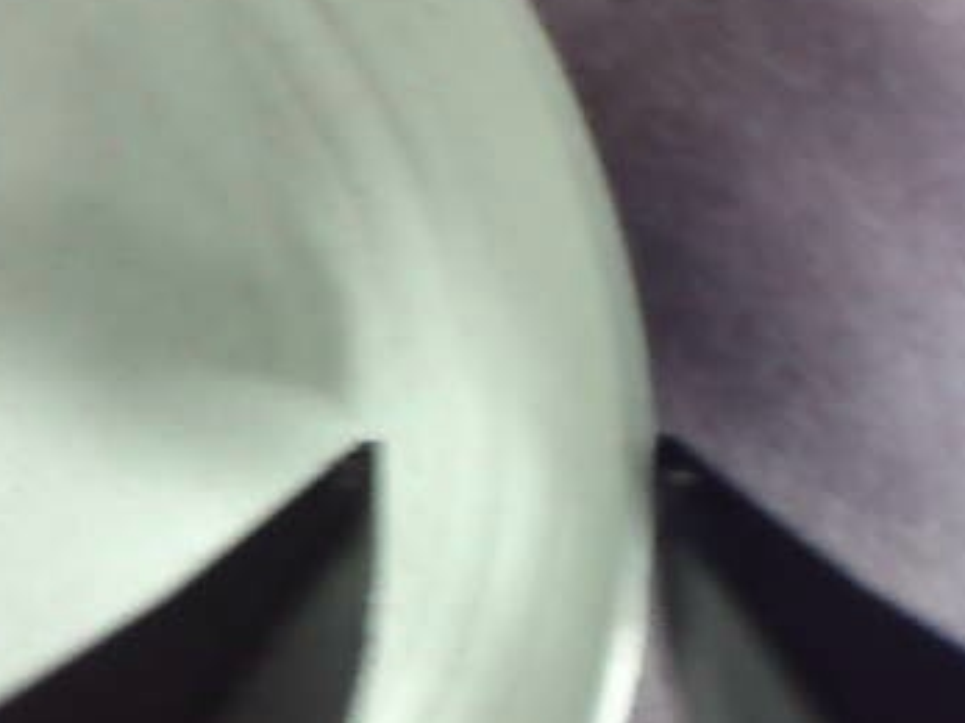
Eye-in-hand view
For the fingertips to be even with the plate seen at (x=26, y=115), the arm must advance 3 cm.
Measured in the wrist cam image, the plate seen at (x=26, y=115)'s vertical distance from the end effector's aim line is 3 cm up.
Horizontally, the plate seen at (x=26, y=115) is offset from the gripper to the left.
